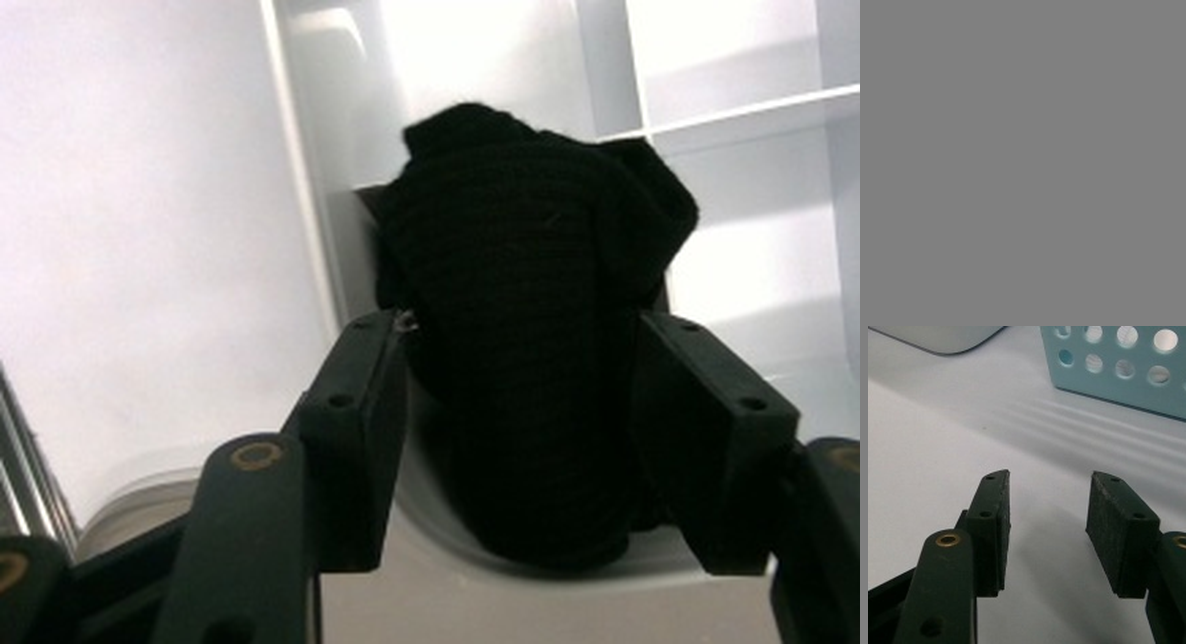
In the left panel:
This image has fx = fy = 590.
- the surface at <89, 227>–the black knitted cloth located at <540, 227> distance: 155 millimeters
- the surface at <350, 447>–the surface at <249, 311> distance: 125 millimeters
- the surface at <12, 143>–the surface at <325, 148> distance: 98 millimeters
- the surface at <402, 303>–the surface at <638, 203> distance: 43 millimeters
- which farther the surface at <402, 303> vs the surface at <249, 311>: the surface at <249, 311>
